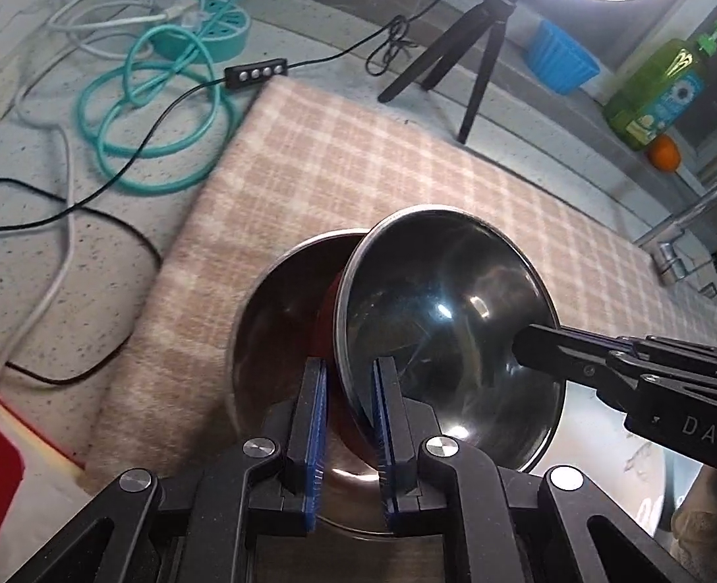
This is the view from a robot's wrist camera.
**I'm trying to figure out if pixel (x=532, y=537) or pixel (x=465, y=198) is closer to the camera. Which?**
Pixel (x=532, y=537)

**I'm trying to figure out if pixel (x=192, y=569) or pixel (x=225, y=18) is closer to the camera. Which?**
Pixel (x=192, y=569)

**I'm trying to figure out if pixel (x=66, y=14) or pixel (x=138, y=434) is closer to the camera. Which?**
Pixel (x=138, y=434)

